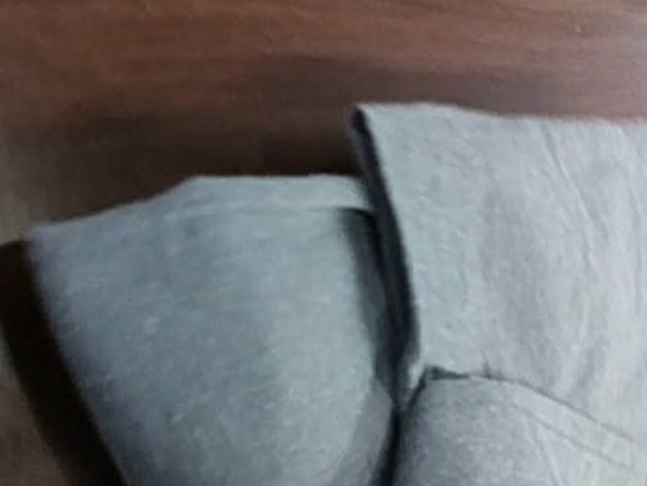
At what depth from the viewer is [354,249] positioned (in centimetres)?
10.0

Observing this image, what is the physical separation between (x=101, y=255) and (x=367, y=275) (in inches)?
1.64

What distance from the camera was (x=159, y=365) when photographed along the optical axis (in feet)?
0.258

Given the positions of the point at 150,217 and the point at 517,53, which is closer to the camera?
the point at 150,217

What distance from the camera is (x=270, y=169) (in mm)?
125

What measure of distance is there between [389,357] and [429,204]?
2.8cm

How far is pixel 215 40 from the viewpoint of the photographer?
119 mm

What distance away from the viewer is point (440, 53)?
0.588 ft

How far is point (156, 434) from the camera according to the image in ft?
0.256

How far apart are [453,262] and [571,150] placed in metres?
0.061

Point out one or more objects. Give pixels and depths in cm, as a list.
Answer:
- shirt (533, 262): 12.6 cm

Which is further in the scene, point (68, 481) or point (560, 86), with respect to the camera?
point (560, 86)

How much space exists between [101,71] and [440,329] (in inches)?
2.83

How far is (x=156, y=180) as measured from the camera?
0.106 meters

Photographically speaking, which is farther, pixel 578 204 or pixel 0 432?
pixel 578 204

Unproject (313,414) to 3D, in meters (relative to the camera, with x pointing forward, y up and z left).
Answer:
(0.085, -0.024, 0.001)

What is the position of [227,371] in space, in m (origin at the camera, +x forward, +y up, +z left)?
(0.081, -0.017, 0.013)

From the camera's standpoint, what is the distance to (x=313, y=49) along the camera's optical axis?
13.9cm
